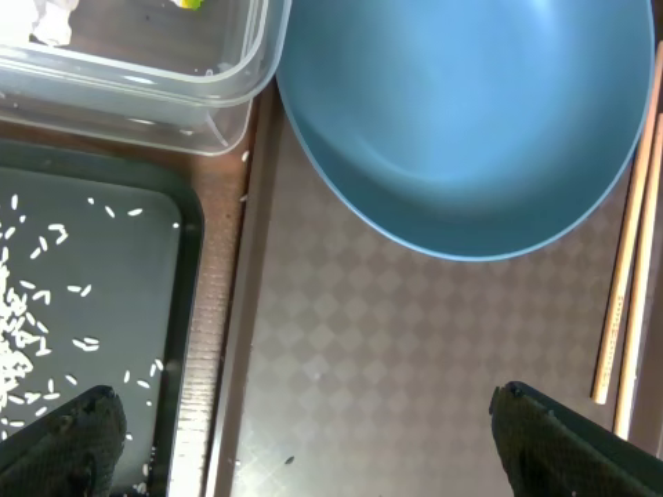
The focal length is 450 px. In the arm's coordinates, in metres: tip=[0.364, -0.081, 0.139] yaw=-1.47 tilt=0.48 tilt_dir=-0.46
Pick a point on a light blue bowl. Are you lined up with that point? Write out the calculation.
Light blue bowl: pixel (464, 101)
Spot straight below the gripper: (227, 298)
Offset right in the image: about 0.137 m
Offset up in the image: about 0.112 m
Image right, in the arm's axes = (cos(yaw), sin(yaw)) = (cos(-1.47), sin(-1.47)) = (0.101, -0.995)
Image up, in the arm's axes = (-sin(yaw), cos(yaw)) = (0.995, 0.101)
Move = offset right * image right + offset up * image up = 0.137 * (0.101, -0.995) + 0.112 * (0.995, 0.101) = (0.125, -0.125) m
New position = tip + move = (0.364, -0.081) + (0.125, -0.125) = (0.489, -0.206) m
Distance to move = sqrt(0.125^2 + (-0.125)^2) = 0.177 m
Lined up (within 0.02 m)? 0.177 >= 0.02, so no
